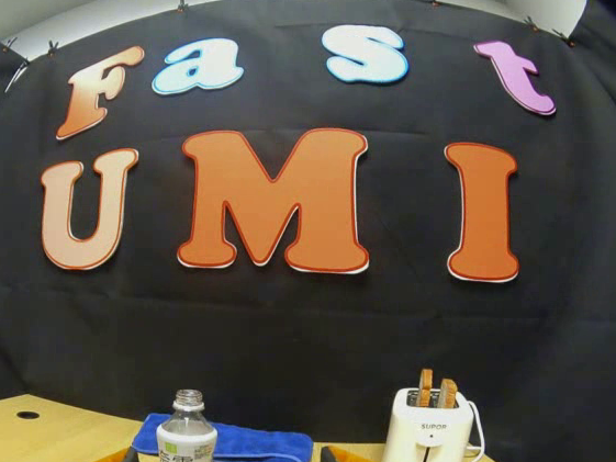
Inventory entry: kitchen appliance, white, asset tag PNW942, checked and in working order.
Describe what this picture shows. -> A table with a plastic bottle, a blue cloth and a white toaster holding bread stands in front of a black backdrop with large letters spelling "Fast UMI".
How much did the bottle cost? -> The photo doesn't show what the bottle cost.
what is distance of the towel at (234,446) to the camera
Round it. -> 50 cm.
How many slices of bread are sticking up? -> Two slices of bread are sticking up.
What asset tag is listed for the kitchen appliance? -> PNW942
